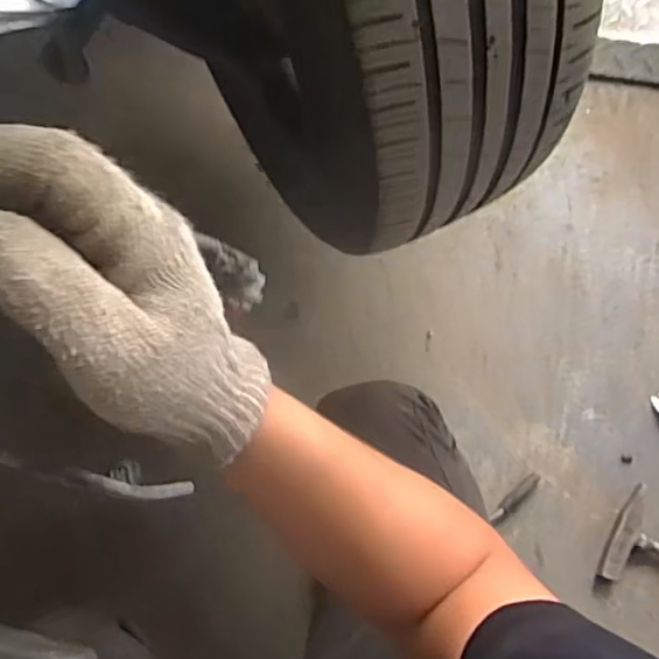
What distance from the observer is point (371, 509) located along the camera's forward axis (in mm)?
332

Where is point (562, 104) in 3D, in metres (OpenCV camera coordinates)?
(0.176, -0.169, 0.497)

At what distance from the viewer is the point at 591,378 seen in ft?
2.958

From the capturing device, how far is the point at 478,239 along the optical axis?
959 mm

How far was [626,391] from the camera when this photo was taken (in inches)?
35.13

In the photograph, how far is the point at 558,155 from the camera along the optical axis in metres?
0.993

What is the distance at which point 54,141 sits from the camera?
219 mm

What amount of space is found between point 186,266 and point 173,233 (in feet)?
0.039

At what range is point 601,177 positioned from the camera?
0.963 metres

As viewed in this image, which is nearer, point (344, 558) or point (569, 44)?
point (344, 558)

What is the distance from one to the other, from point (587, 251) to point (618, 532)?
390mm

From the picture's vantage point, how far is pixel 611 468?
858 millimetres

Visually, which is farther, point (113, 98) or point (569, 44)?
point (113, 98)

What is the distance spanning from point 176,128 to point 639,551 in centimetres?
84.6

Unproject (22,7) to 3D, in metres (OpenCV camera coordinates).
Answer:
(-0.086, -0.091, 0.196)

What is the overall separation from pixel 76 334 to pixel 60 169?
0.171 ft

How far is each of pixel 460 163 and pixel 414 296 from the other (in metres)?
0.447

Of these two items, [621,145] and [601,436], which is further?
[621,145]

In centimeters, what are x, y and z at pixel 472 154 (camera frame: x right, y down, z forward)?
(10.6, -12.9, 48.9)

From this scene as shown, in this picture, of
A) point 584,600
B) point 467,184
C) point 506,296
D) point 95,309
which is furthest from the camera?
point 506,296

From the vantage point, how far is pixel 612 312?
920 millimetres

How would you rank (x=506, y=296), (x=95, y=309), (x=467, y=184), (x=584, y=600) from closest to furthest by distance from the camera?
1. (x=95, y=309)
2. (x=467, y=184)
3. (x=584, y=600)
4. (x=506, y=296)

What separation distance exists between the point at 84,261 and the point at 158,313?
29mm
